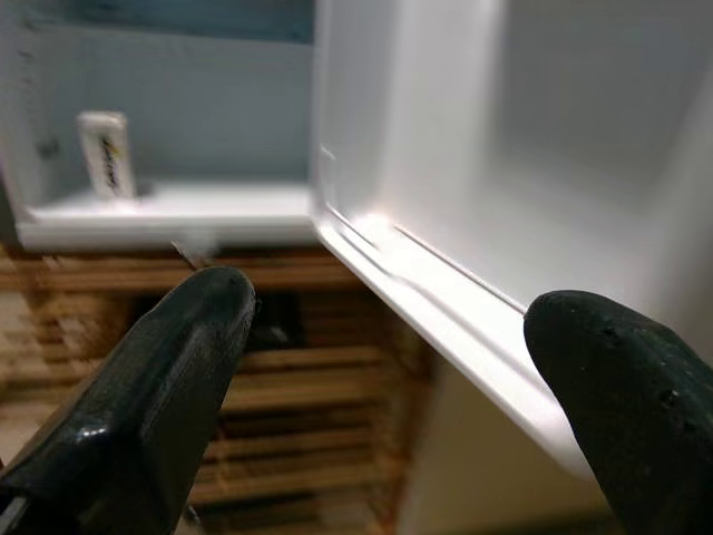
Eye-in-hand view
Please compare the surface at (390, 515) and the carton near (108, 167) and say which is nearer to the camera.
the carton near (108, 167)
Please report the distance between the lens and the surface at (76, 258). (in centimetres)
around 48.3 cm
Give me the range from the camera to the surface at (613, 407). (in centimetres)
around 7.3 cm
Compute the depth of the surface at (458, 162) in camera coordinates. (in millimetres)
around 308 mm
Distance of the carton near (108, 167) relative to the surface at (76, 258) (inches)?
around 4.2 in
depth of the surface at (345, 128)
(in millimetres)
around 386 mm
